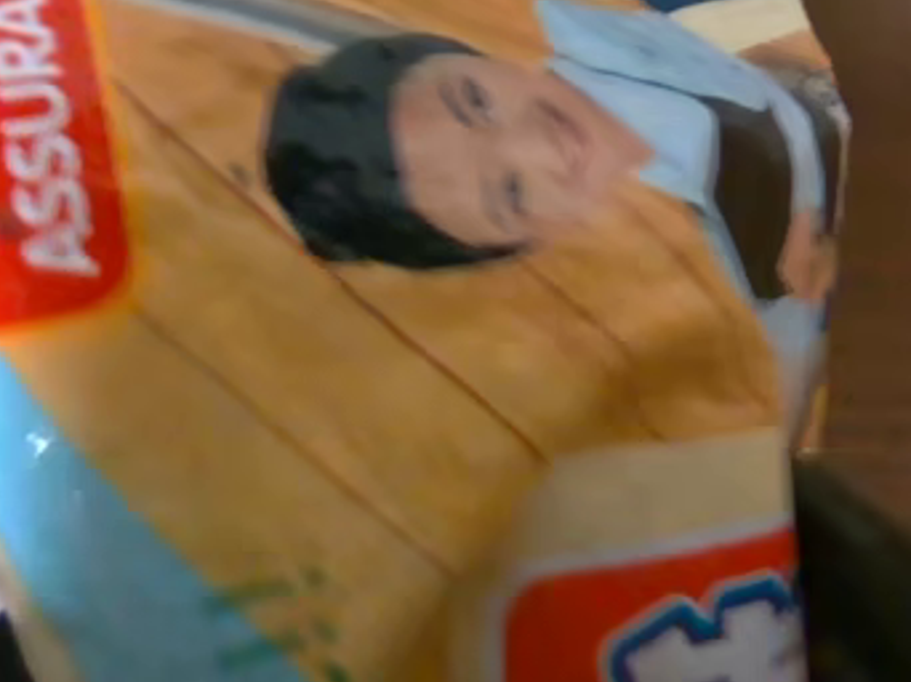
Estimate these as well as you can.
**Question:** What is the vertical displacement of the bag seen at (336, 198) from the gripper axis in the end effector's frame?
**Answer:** 46 mm up

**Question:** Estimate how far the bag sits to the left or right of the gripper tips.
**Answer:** 9 mm to the left

